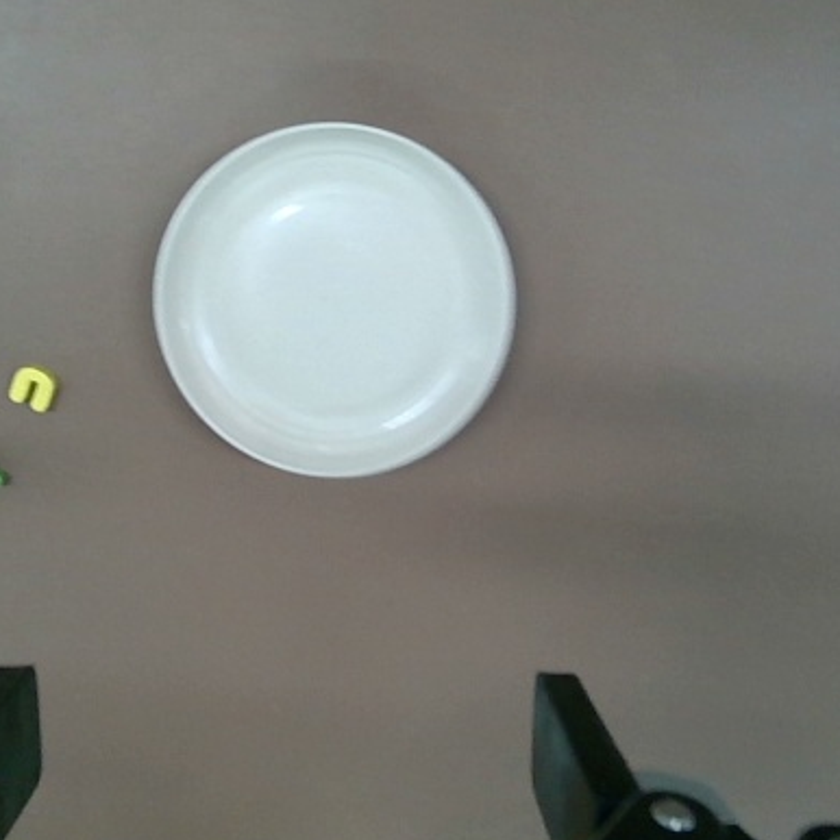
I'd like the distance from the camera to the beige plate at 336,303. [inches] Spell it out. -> nineteen inches
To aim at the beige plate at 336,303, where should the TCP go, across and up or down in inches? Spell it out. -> right zero inches / up three inches
